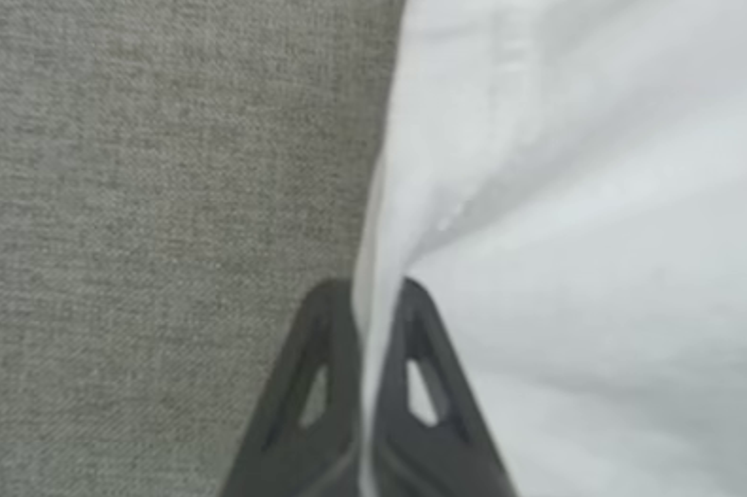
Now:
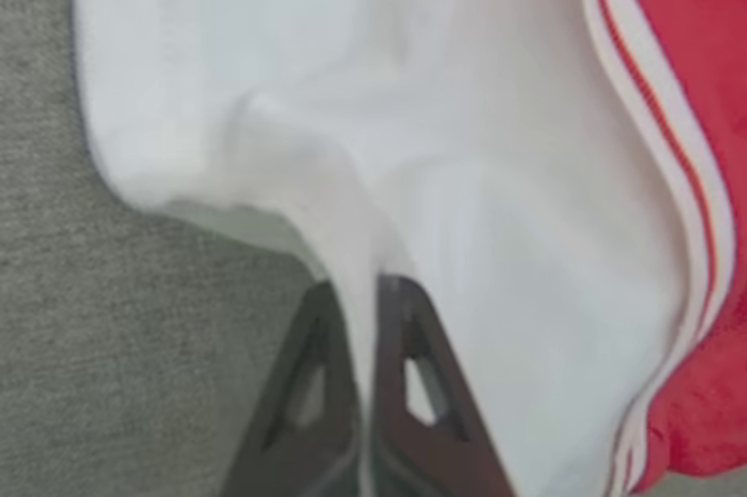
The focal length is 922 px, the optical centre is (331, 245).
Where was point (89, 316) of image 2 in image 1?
out of view
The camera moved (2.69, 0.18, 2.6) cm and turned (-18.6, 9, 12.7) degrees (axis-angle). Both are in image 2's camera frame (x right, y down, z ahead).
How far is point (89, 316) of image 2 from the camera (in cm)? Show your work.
Match in image 1: out of view, so can't triangulate
Depth ~ 15.0 cm
